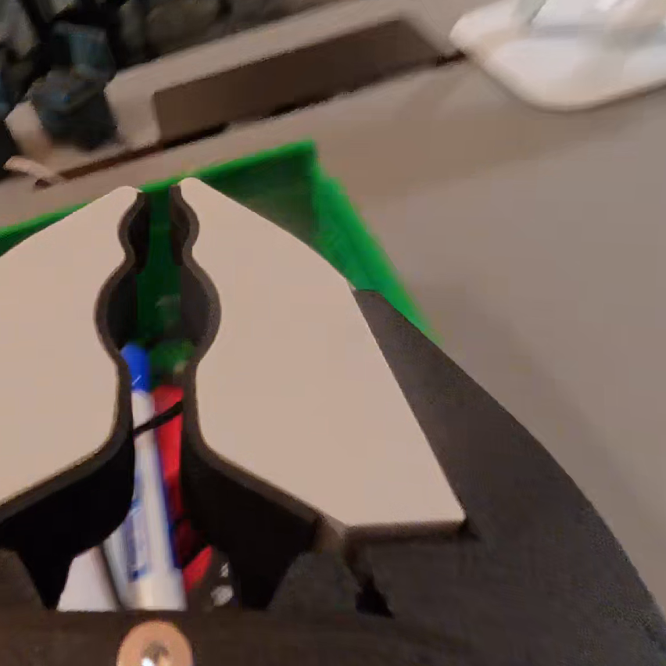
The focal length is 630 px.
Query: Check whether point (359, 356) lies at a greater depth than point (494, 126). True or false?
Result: false
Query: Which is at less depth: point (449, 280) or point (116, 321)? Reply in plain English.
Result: That's point (116, 321).
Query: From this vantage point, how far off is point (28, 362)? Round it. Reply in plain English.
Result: That's 8 cm.
